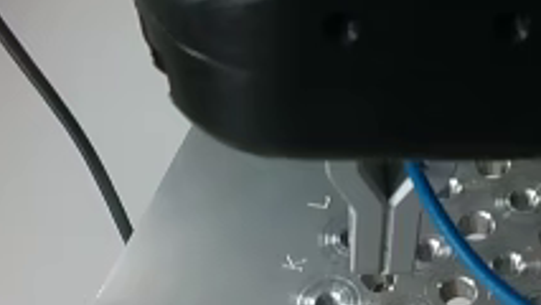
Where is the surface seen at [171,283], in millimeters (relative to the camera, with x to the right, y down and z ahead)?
(-26, 35, 204)

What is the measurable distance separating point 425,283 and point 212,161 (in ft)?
0.25

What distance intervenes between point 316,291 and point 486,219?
0.05m

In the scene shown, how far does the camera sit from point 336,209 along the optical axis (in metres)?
0.21

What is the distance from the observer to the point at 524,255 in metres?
0.18

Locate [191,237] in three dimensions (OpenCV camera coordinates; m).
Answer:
(-0.022, 0.023, 0.212)

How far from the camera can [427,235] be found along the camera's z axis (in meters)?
0.19

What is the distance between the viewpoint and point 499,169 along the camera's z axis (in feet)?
0.66

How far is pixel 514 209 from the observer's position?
0.19 m

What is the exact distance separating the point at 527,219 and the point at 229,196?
8.1 centimetres

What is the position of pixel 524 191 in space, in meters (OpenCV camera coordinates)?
(0.065, 0.010, 0.195)

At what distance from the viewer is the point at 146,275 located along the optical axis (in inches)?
8.15

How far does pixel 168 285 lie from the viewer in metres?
0.20

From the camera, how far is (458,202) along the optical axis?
19.8cm

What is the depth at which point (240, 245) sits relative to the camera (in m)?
0.21
